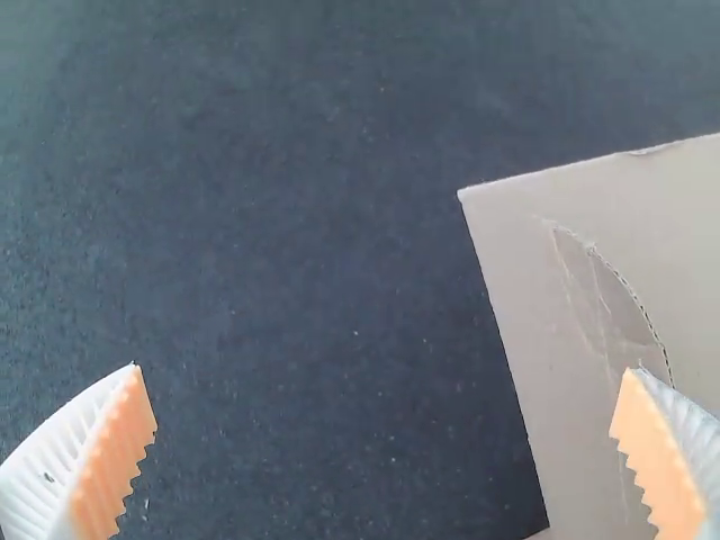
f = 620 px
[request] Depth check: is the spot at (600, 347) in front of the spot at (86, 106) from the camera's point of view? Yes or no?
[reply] Yes
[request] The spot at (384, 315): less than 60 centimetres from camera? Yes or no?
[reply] Yes
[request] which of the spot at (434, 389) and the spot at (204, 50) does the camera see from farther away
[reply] The spot at (204, 50)
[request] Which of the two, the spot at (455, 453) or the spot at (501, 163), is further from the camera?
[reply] The spot at (501, 163)
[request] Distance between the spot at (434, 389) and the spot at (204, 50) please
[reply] Roughly 27 centimetres
